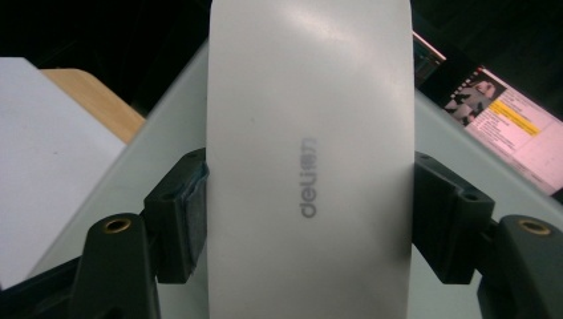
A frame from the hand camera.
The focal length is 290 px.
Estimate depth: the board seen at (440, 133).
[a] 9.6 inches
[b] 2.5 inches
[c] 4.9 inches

c

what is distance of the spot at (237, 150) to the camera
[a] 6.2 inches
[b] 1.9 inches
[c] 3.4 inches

c

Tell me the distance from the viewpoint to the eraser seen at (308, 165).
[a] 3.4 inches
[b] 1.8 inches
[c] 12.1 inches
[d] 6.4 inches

a

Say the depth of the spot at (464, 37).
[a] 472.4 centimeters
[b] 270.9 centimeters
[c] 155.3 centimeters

c

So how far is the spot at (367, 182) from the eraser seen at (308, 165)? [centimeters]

1.8 centimeters.

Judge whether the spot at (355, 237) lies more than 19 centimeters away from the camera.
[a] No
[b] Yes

a

